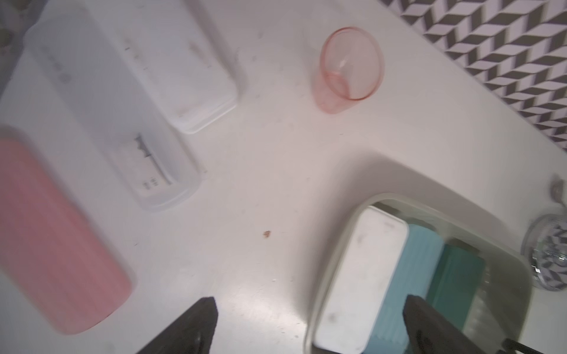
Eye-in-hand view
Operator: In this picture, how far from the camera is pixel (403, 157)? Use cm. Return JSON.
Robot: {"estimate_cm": 35.4}
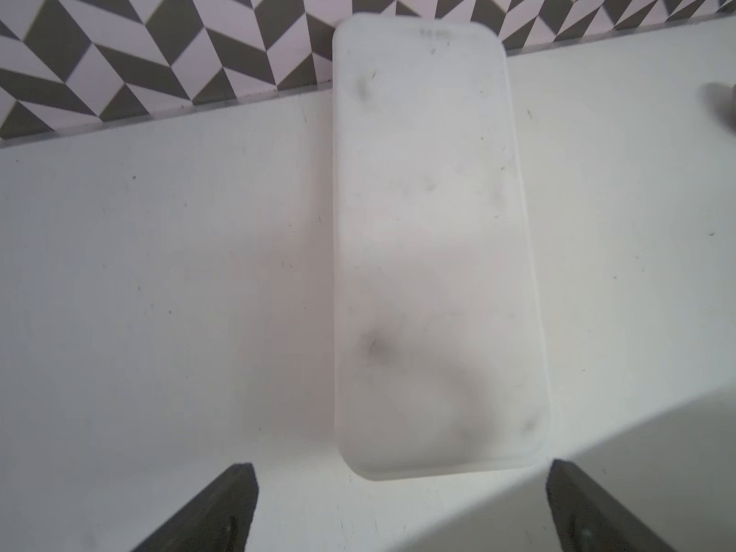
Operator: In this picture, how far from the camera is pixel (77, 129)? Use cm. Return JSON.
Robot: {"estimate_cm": 19.0}
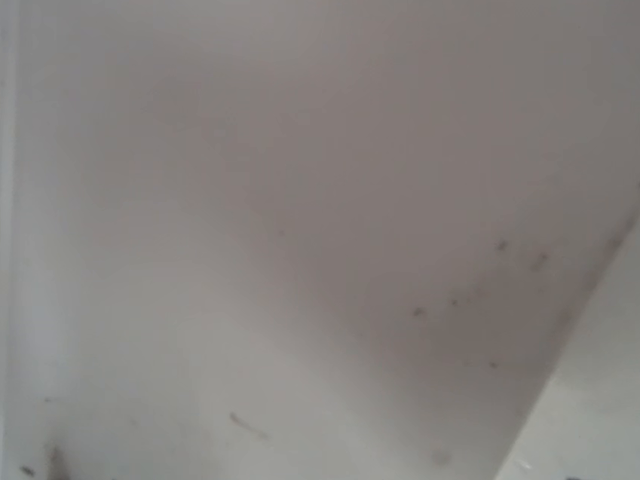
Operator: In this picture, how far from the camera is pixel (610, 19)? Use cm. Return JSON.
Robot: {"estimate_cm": 9.6}
